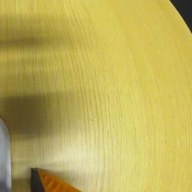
[INFO] the counter at column 86, row 72 to the point at column 89, row 168 dist: 11.1cm
[INFO] the point at column 132, row 128 depth: 19.9cm
[INFO] the counter at column 86, row 72 observed depth: 19.5cm
[INFO] the point at column 58, row 130 observed depth: 16.6cm
[INFO] the point at column 158, row 148 depth from viewpoint: 20.8cm
